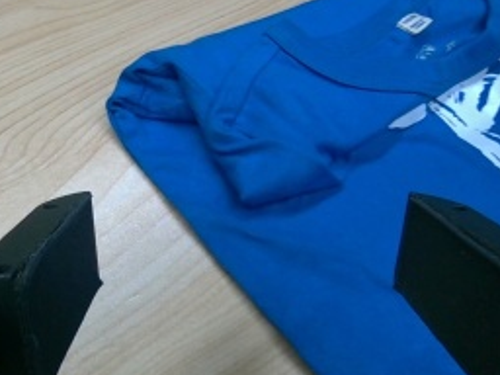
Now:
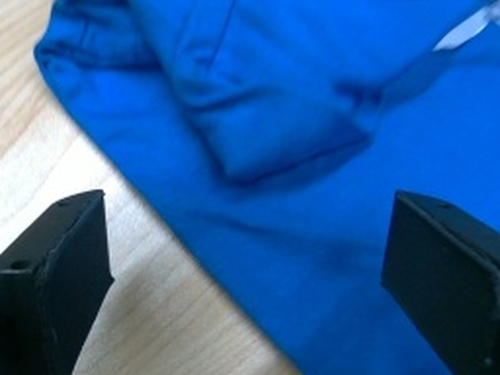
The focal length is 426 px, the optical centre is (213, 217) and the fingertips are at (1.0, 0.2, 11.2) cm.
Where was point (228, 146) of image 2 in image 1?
[243, 179]
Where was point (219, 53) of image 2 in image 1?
[239, 117]
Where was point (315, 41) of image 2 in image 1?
[306, 115]
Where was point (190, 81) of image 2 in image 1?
[217, 133]
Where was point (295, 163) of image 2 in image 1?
[289, 196]
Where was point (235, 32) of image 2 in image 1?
[251, 103]
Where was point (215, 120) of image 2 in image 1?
[234, 161]
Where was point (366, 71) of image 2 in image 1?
[340, 138]
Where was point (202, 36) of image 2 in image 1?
[228, 104]
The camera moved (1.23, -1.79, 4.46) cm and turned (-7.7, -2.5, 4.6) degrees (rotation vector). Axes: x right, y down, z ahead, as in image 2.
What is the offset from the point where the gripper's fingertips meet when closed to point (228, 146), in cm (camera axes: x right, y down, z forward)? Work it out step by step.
Same point in image 1: (243, 179)
Lens distortion: small
With the camera's turn undone = (243, 179) rotated by (7.7, 2.5, -4.6) degrees = (257, 117)
Disparity in x = 257 - 228 = 29 px
Pixels from centre = 257 - 213 = 44 px
Depth = (focal length * move right - pixels from centre * move ahead) / disparity = (426 * 1.23 - 44 * 4.46) / 29 = (523.98 - 196.24) / 29 = 327.74 / 29 = 11.3 cm
Right of the camera = (x - centre x) * depth / focal length = (228 - 213) * 11.3 / 426 = 0.4 cm
Down from the camera = (y - centre y) * depth / focal length = (146 - 217) * 11.3 / 426 = -1.9 cm
From the fingertips = (right, down, depth) - fingertips = (0.4, -1.9, 11.3) - (1.0, 0.2, 11.2) = (-0.6, -2.1, 0.1) cm
Between the fingers? no
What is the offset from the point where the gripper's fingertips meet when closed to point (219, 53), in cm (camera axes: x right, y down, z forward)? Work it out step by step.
Same point in image 1: (239, 117)
Lens distortion: small
With the camera's turn undone = (239, 117) rotated by (7.7, 2.5, -4.6) degrees = (248, 51)
Disparity in x = 248 - 219 = 29 px
Pixels from centre = 248 - 213 = 35 px
Depth = (focal length * move right - pixels from centre * move ahead) / disparity = (426 * 1.23 - 35 * 4.46) / 29 = (523.98 - 156.1) / 29 = 367.88 / 29 = 12.7 cm
Right of the camera = (x - centre x) * depth / focal length = (219 - 213) * 12.7 / 426 = 0.2 cm
Down from the camera = (y - centre y) * depth / focal length = (53 - 217) * 12.7 / 426 = -4.9 cm
From the fingertips = (right, down, depth) - fingertips = (0.2, -4.9, 12.7) - (1.0, 0.2, 11.2) = (-0.8, -5.1, 1.5) cm
Between the fingers? no
